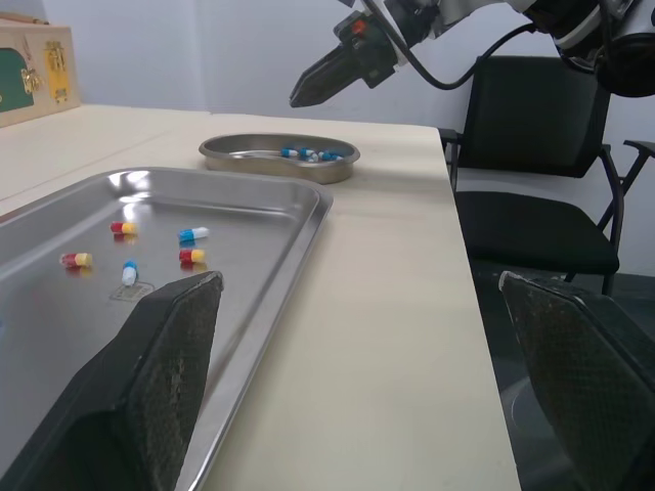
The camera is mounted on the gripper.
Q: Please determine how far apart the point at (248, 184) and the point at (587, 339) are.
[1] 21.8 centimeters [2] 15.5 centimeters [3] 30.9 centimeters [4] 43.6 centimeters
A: 3
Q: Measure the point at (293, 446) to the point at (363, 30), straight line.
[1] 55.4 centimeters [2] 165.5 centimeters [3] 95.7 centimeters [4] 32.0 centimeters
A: 4
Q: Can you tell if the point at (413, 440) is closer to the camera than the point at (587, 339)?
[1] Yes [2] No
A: 2
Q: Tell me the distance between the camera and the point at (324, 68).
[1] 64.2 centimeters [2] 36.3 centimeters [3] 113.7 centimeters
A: 2
